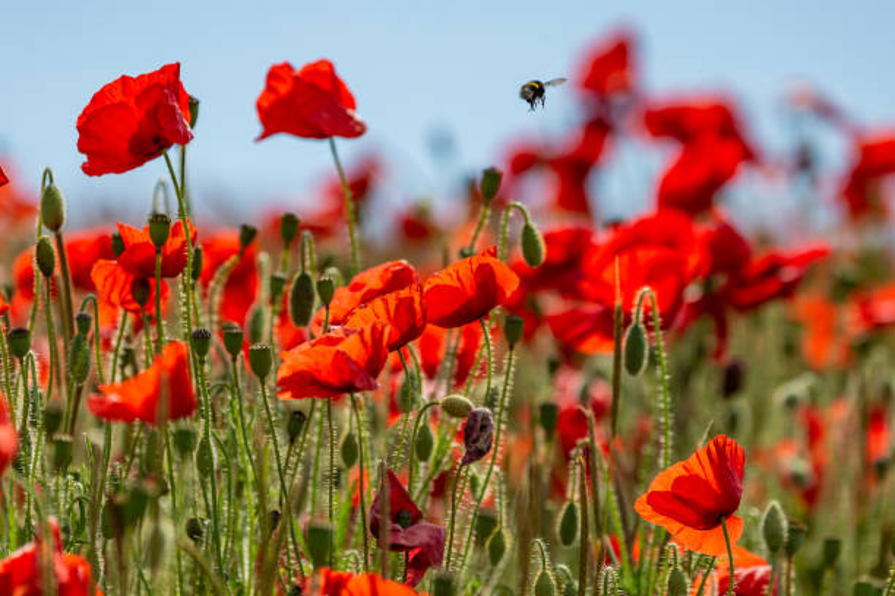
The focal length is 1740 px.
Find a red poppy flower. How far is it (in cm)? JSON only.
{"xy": [699, 497], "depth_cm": 96.5}
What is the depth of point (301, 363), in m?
0.944
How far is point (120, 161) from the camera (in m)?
1.087
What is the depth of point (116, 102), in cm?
107.0
